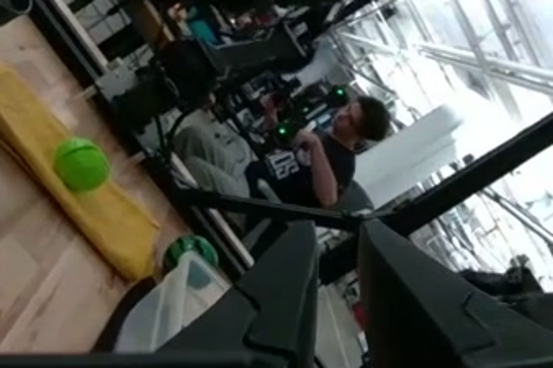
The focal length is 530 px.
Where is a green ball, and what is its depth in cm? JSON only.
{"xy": [82, 162], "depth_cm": 49.8}
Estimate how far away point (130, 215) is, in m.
0.576
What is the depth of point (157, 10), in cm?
180.0
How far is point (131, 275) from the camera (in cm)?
51.9
